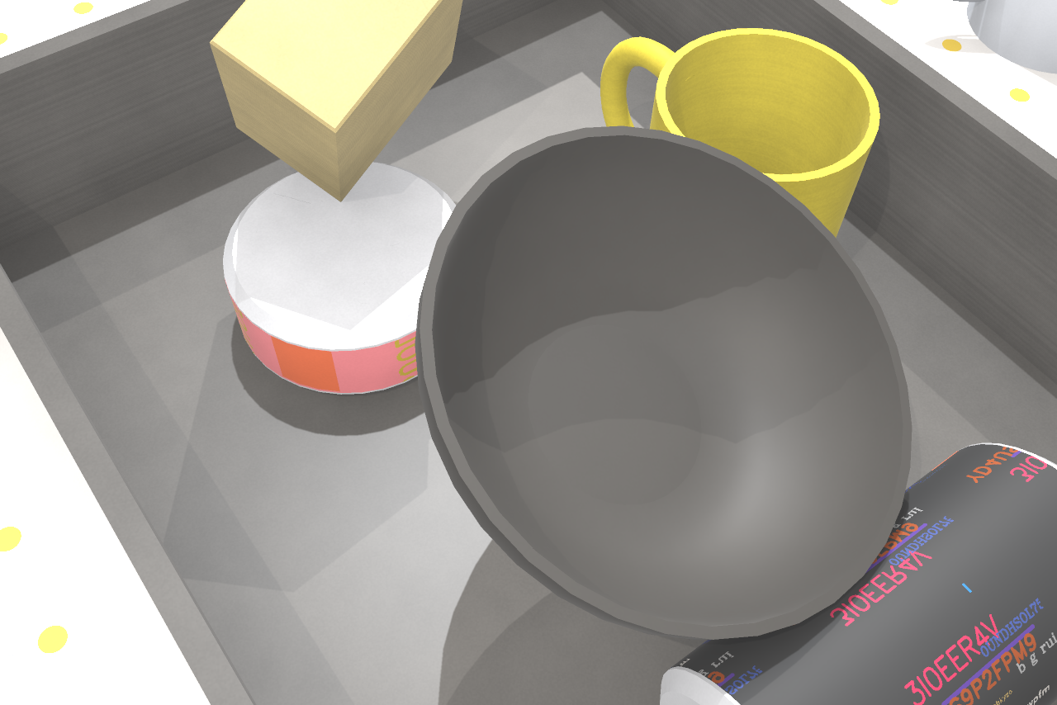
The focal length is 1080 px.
Depth-wise, of the surface at column 599, row 66 and the surface at column 533, row 414, the nearer is the surface at column 533, row 414.
The Euclidean distance from the surface at column 303, row 352 to the can located at column 335, row 277 measures 0.028 m.
Looking at the bowl located at column 662, row 385 and the surface at column 990, row 346, what sits nearer the lens is the bowl located at column 662, row 385.
The surface at column 426, row 74 appears at a camera distance of 0.371 m.
The depth at the can located at column 335, row 277 is 0.361 m.
From the viewpoint of this photo, the surface at column 1013, row 480 is 0.290 m away.
